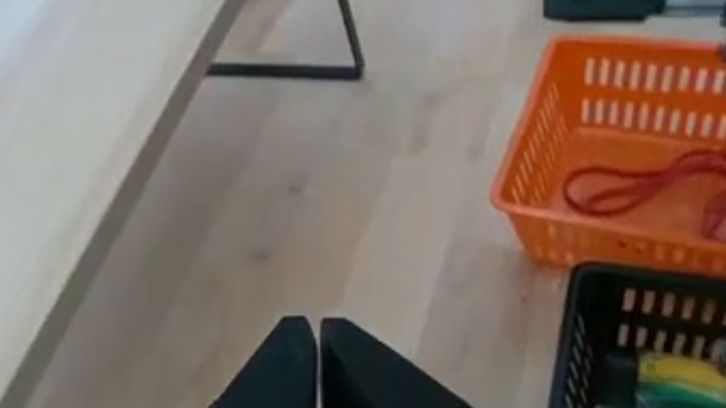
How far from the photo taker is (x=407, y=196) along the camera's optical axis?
0.40 m

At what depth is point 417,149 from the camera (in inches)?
16.69

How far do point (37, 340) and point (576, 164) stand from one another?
0.29 metres

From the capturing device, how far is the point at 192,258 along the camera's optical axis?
405 millimetres

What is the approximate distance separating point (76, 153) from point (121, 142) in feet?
0.07

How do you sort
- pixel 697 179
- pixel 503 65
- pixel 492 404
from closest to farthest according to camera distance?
1. pixel 492 404
2. pixel 697 179
3. pixel 503 65

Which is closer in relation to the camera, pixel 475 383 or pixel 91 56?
pixel 91 56

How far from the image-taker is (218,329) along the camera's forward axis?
372 mm

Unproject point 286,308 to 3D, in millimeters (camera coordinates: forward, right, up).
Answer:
(373, -42, -56)

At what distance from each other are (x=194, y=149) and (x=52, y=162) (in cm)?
20.3

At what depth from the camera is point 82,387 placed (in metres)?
0.36

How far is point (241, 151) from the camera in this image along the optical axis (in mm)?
451

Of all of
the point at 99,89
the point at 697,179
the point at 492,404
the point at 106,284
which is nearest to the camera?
the point at 99,89

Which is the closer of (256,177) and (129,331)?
(129,331)

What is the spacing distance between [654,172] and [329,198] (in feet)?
0.55

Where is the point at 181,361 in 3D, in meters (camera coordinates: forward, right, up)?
(0.364, -0.098, -0.085)

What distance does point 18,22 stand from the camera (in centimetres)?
33.0

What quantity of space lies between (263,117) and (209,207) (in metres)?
0.08

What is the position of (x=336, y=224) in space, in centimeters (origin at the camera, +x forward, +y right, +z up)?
(40.1, -1.7, -1.2)

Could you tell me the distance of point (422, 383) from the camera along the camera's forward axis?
8.3cm

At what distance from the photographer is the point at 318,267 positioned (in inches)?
15.16

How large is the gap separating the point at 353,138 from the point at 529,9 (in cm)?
14.6

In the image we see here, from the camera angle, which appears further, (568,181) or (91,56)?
(568,181)
